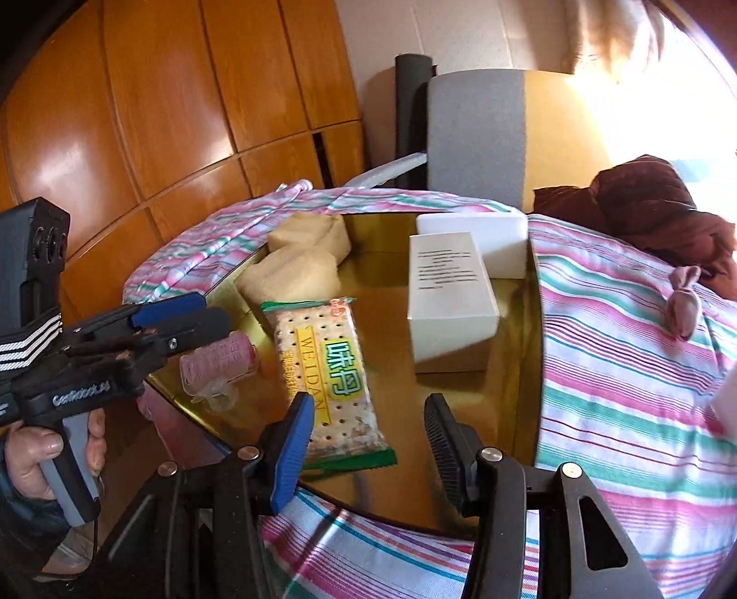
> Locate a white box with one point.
(449, 290)
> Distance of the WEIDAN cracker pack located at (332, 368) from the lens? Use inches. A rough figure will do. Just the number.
6
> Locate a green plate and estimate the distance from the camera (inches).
not in the image
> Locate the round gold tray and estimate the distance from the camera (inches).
(460, 382), 7 inches
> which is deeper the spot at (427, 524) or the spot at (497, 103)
spot at (497, 103)
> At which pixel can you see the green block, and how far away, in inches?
not in frame
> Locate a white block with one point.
(488, 235)
